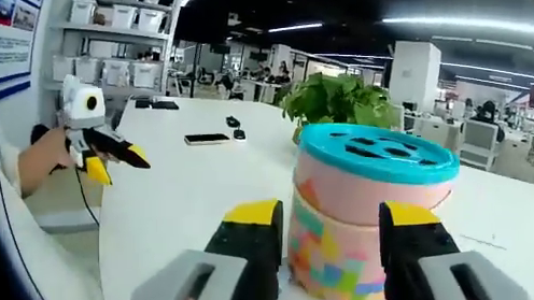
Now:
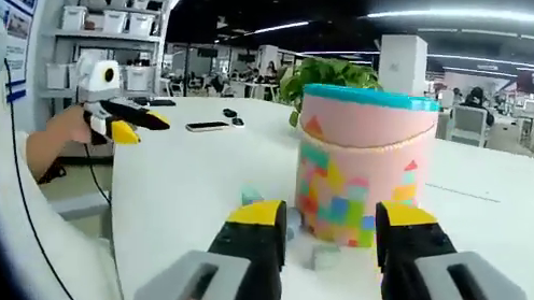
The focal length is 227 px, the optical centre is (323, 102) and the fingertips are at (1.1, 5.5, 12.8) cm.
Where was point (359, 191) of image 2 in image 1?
[354, 264]
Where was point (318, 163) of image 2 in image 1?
[311, 229]
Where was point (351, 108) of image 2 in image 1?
[353, 178]
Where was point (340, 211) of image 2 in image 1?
[333, 277]
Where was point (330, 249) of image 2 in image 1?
out of view
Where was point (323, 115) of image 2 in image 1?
[320, 181]
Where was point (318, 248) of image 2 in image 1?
out of view
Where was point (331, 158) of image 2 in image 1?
[325, 228]
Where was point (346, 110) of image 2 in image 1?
[346, 179]
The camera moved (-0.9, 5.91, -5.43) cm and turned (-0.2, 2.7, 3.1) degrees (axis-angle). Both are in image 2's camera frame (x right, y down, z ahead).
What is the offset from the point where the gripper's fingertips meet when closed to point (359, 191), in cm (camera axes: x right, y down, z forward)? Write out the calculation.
In image 1: (354, 264)
Lens distortion: too large to triangulate
Depth by eye ≈ 24.1 cm
Right of the camera ≈ 4.0 cm
Down from the camera ≈ 10.2 cm
From the fingertips = (right, down, depth) - fingertips = (4.0, 10.2, 24.1) - (1.1, 5.5, 12.8) = (2.9, 4.7, 11.3) cm
Is that point where the fingertips would close? no
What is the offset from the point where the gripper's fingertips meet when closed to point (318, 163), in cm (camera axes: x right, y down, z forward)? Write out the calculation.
In image 1: (311, 229)
Lens distortion: too large to triangulate
Depth by eye ≈ 26.4 cm
Right of the camera ≈ -0.6 cm
Down from the camera ≈ 7.4 cm
From the fingertips = (right, down, depth) - fingertips = (-0.6, 7.4, 26.4) - (1.1, 5.5, 12.8) = (-1.7, 1.9, 13.6) cm
Is that point where the fingertips would close? no
